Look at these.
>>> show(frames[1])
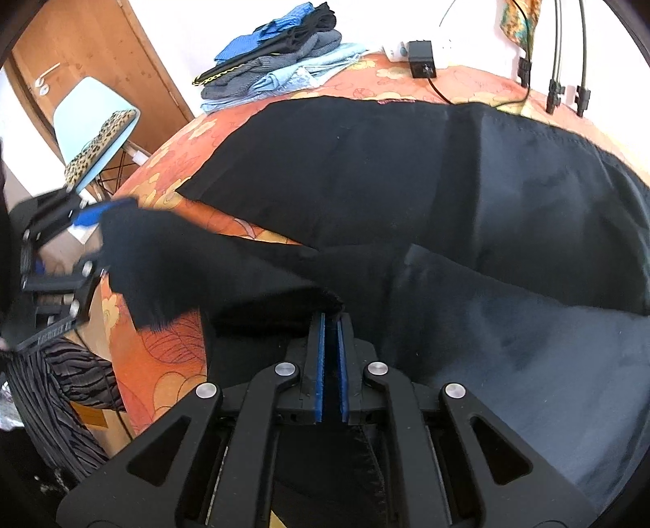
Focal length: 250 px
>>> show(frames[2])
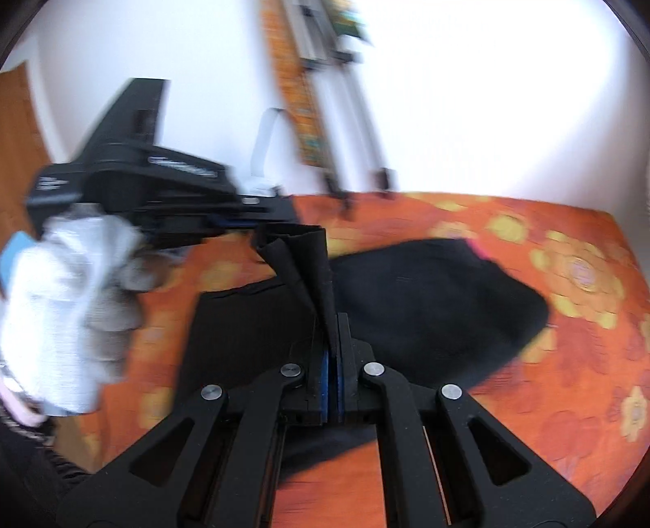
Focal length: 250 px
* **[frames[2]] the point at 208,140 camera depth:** 45.3 cm
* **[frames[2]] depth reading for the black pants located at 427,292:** 25.3 cm
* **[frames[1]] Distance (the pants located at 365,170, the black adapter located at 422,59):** 22.2 cm
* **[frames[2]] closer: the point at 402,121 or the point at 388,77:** The point at 388,77
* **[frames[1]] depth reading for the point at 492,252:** 13.2 cm
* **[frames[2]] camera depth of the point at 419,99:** 28.7 cm
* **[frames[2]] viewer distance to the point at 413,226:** 35.4 cm
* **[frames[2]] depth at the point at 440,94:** 26.8 cm
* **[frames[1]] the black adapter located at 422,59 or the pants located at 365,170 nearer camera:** The pants
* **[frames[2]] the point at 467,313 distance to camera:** 22.6 cm
